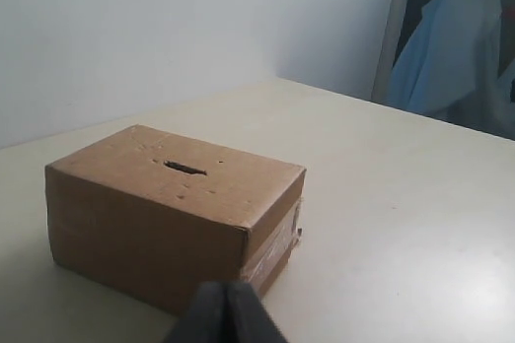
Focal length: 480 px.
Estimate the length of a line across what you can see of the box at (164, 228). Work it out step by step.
True size ≈ 16.4 cm
Endpoints: (146, 302), (187, 138)
Size in the image = √((187 − 146)² + (302 − 138)²) = 169 px
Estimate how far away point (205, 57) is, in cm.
91.5
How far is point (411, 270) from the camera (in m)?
0.488
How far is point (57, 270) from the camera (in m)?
0.454
